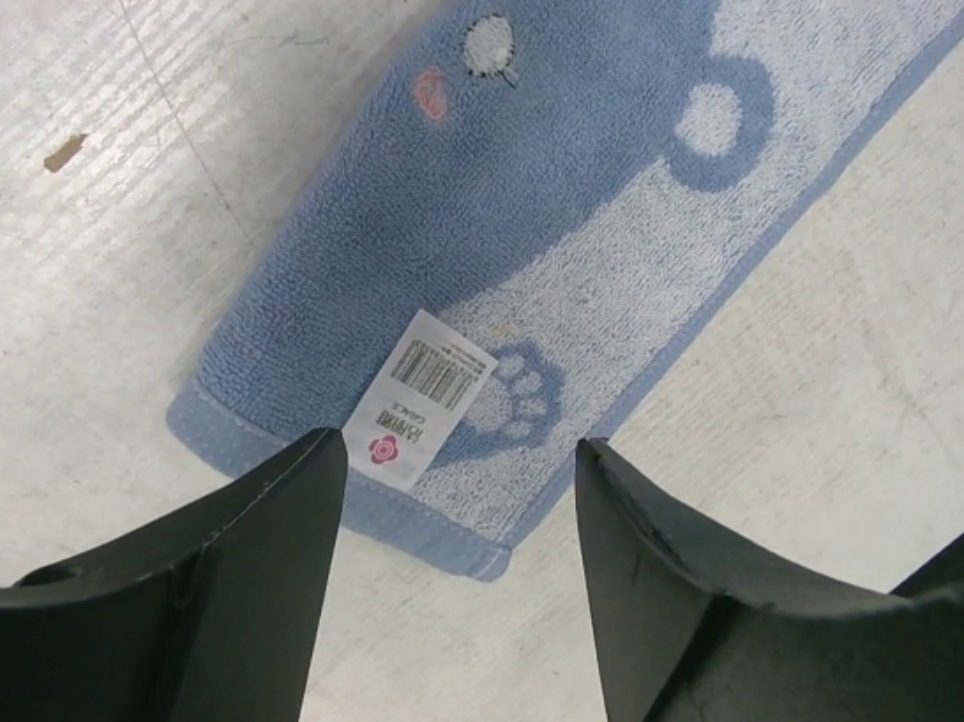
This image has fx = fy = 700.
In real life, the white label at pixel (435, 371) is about 5.3cm long.
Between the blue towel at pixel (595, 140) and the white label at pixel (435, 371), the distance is 8.2cm.
